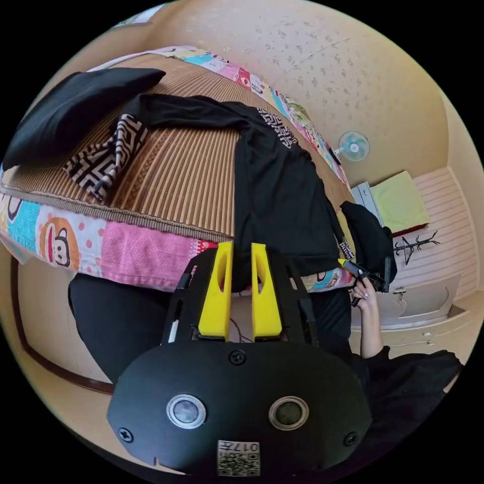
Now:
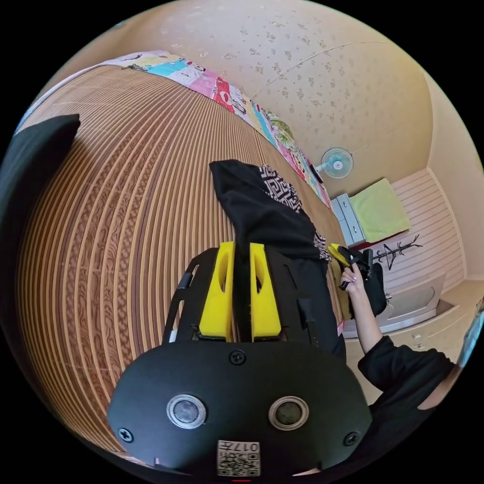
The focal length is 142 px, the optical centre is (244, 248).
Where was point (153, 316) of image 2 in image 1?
[180, 140]
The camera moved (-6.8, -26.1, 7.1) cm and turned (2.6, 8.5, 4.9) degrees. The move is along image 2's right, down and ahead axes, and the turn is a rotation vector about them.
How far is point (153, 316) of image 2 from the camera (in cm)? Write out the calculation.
Same point in image 1: (180, 140)
Lens distortion: too large to triangulate
Estimated depth ≈ 12.8 cm
